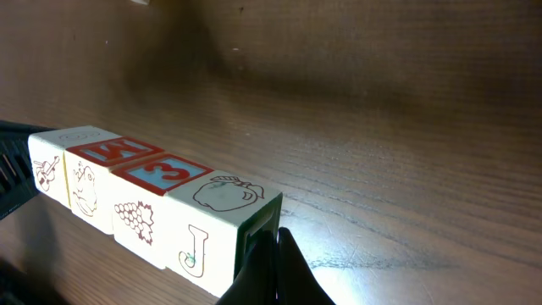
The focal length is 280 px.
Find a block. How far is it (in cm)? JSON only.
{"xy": [95, 158], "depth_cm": 11.5}
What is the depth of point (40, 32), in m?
0.36
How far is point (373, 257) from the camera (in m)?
0.19
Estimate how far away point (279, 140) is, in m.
0.22
